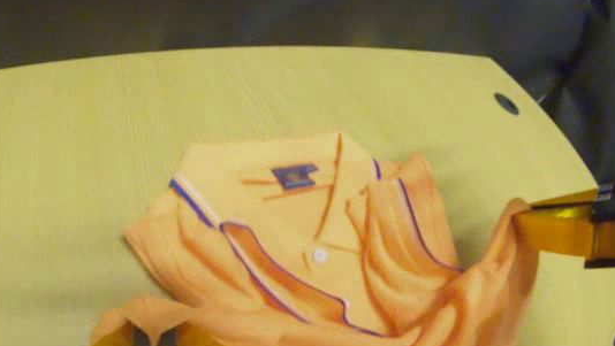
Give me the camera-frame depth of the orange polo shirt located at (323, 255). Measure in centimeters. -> 28.0 centimeters
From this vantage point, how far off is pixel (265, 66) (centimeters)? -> 44.3 centimeters
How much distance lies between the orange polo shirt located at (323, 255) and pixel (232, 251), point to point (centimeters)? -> 7.2 centimeters
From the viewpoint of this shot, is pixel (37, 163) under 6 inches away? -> no
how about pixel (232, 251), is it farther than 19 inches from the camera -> no
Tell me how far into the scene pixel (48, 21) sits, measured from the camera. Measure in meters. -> 0.291 meters
